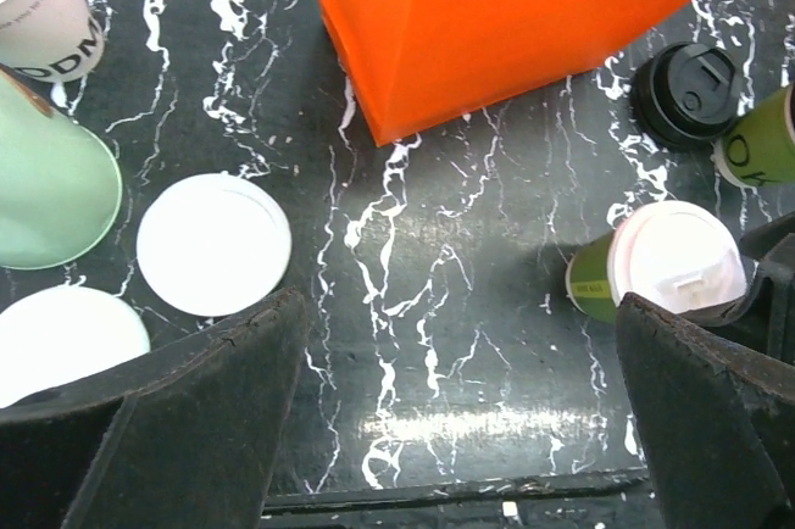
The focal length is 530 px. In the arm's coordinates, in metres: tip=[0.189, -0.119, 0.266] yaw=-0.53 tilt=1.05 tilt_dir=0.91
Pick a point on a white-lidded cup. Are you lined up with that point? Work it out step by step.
White-lidded cup: at (29, 26)
Going straight down, the gripper lands at: (388, 316)
Error right in the picture ≈ -0.212 m
Error up in the picture ≈ 0.161 m
Picture right, in the arm's axes = (cos(yaw), sin(yaw)) = (cos(-0.53), sin(-0.53)) = (0.863, -0.506)
Picture up, in the arm's axes = (-sin(yaw), cos(yaw)) = (0.506, 0.863)
Move = error right × picture right + error up × picture up = -0.212 × (0.863, -0.506) + 0.161 × (0.506, 0.863) = (-0.101, 0.246) m
New position = tip + move = (0.189, -0.119) + (-0.101, 0.246) = (0.088, 0.127) m
Length of the move = √((-0.101)² + 0.246²) = 0.266 m
Lined up (within 0.02 m)? 0.266 ≥ 0.02, so no
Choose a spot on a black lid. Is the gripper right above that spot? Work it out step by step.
Black lid: at (687, 89)
Going straight down, the gripper lands at: (388, 316)
Error right in the picture ≈ 0.234 m
Error up in the picture ≈ 0.185 m
Picture right, in the arm's axes = (cos(yaw), sin(yaw)) = (cos(-0.53), sin(-0.53)) = (0.863, -0.506)
Picture up, in the arm's axes = (-sin(yaw), cos(yaw)) = (0.506, 0.863)
Move = error right × picture right + error up × picture up = 0.234 × (0.863, -0.506) + 0.185 × (0.506, 0.863) = (0.296, 0.041) m
New position = tip + move = (0.189, -0.119) + (0.296, 0.041) = (0.485, -0.078) m
Length of the move = √(0.296² + 0.041²) = 0.299 m
Lined up (within 0.02 m)? 0.299 ≥ 0.02, so no
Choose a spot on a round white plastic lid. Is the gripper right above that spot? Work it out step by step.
Round white plastic lid: at (212, 241)
Going straight down, the gripper lands at: (388, 316)
Error right in the picture ≈ -0.118 m
Error up in the picture ≈ 0.048 m
Picture right, in the arm's axes = (cos(yaw), sin(yaw)) = (cos(-0.53), sin(-0.53)) = (0.863, -0.506)
Picture up, in the arm's axes = (-sin(yaw), cos(yaw)) = (0.506, 0.863)
Move = error right × picture right + error up × picture up = -0.118 × (0.863, -0.506) + 0.048 × (0.506, 0.863) = (-0.078, 0.101) m
New position = tip + move = (0.189, -0.119) + (-0.078, 0.101) = (0.111, -0.018) m
Length of the move = √((-0.078)² + 0.101²) = 0.128 m
Lined up (within 0.02 m)? 0.128 ≥ 0.02, so no
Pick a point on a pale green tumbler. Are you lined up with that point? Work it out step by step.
Pale green tumbler: at (40, 178)
Going straight down, the gripper lands at: (388, 316)
Error right in the picture ≈ -0.193 m
Error up in the picture ≈ 0.071 m
Picture right, in the arm's axes = (cos(yaw), sin(yaw)) = (cos(-0.53), sin(-0.53)) = (0.863, -0.506)
Picture up, in the arm's axes = (-sin(yaw), cos(yaw)) = (0.506, 0.863)
Move = error right × picture right + error up × picture up = -0.193 × (0.863, -0.506) + 0.071 × (0.506, 0.863) = (-0.131, 0.159) m
New position = tip + move = (0.189, -0.119) + (-0.131, 0.159) = (0.058, 0.040) m
Length of the move = √((-0.131)² + 0.159²) = 0.206 m
Lined up (within 0.02 m)? 0.206 ≥ 0.02, so no
